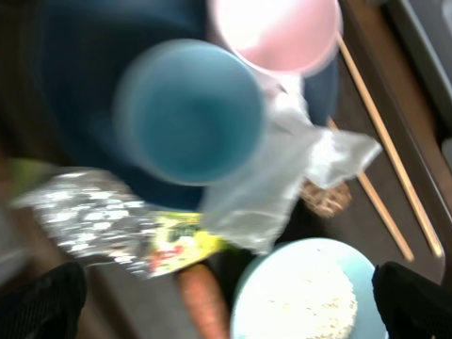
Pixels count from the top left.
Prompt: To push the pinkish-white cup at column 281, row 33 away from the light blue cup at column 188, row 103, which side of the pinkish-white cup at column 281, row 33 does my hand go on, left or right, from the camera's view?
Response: left

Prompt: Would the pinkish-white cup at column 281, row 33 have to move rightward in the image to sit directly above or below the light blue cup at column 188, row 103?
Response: no

